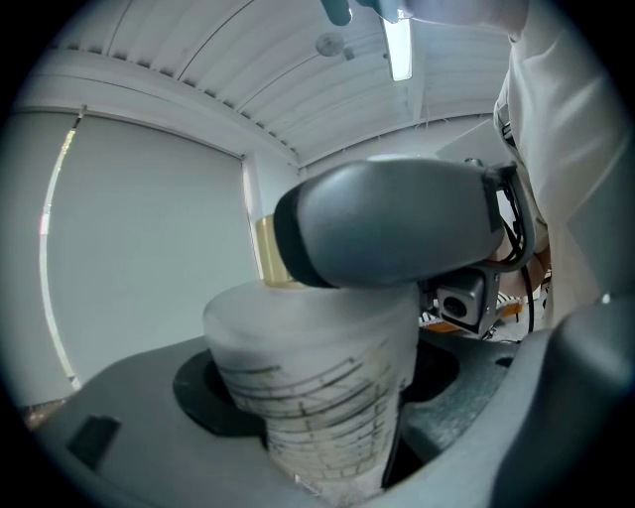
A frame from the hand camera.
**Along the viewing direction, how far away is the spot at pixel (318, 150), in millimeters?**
2171

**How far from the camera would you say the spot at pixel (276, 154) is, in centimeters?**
189.1

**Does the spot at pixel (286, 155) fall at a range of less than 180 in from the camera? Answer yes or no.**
yes

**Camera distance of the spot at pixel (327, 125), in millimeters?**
1746

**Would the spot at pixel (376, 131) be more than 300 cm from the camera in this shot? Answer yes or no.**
no

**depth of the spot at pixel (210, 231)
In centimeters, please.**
118.5

